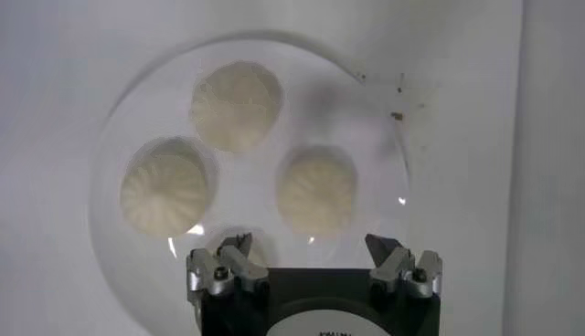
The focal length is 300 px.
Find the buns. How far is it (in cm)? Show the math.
Position in the image: (236, 105)
Opposite edges: (198, 132), (276, 80)
Apparent size = √((276 − 198)² + (132 − 80)²) = 94 px
Actual size ≈ 9.4 cm
Distance from the camera = focal length × actual size / apparent size = 300 × 9.4 / 94 = 30.0 cm
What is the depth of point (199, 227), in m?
0.304
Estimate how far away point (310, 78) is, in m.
0.300
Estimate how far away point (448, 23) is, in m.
0.340
